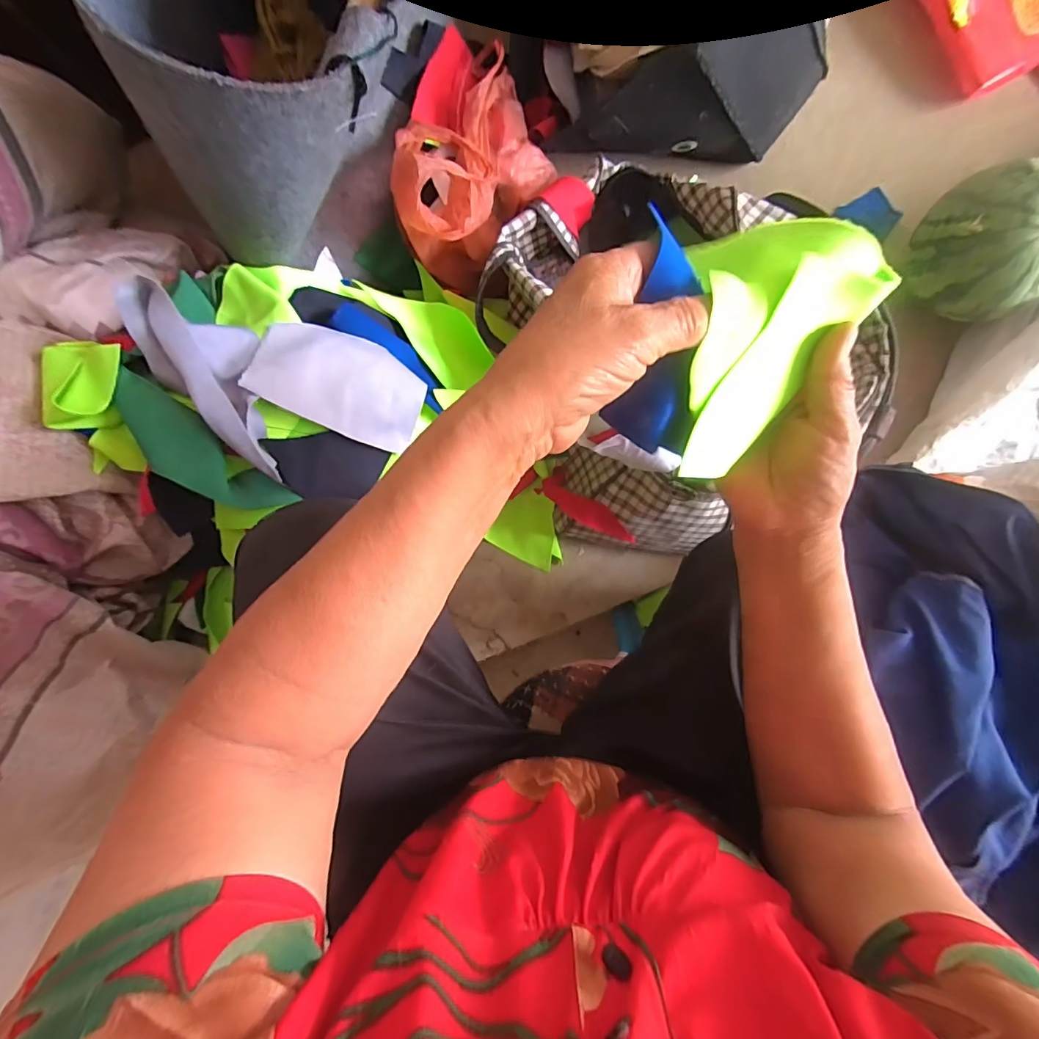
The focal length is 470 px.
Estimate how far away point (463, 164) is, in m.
0.503
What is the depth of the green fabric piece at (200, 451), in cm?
43.3
